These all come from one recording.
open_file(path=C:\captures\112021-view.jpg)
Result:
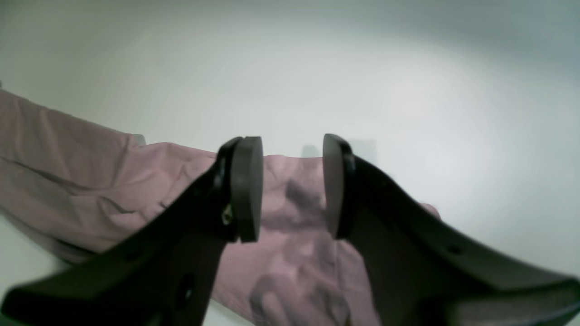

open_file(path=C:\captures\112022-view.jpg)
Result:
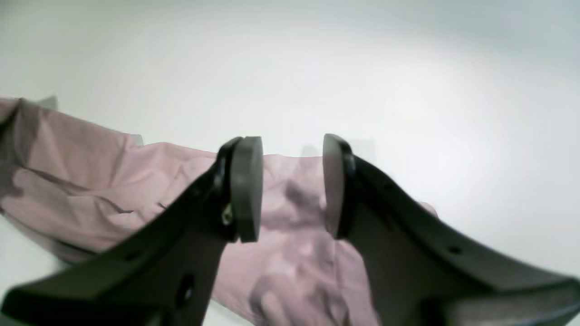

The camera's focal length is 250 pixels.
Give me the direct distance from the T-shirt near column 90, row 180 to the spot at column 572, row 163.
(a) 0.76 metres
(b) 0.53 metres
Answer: b
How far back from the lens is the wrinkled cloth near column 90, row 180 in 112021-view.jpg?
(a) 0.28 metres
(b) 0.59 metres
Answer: a
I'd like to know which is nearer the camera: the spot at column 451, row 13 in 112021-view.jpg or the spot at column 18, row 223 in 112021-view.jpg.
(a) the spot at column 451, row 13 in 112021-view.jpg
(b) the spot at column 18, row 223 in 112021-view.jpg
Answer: b
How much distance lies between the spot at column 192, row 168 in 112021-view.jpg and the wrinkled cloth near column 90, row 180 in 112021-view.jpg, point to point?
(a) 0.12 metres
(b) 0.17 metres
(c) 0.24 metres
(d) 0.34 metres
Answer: a
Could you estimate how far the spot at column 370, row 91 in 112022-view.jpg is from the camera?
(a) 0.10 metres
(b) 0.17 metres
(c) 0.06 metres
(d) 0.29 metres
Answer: d
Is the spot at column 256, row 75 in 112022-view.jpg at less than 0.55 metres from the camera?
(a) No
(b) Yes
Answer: b
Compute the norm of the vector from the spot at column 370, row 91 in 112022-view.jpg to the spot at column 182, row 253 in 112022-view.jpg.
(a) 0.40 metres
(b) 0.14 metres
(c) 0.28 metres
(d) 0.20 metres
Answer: c
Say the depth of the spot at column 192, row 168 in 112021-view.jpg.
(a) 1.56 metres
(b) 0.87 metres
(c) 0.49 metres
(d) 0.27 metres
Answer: d
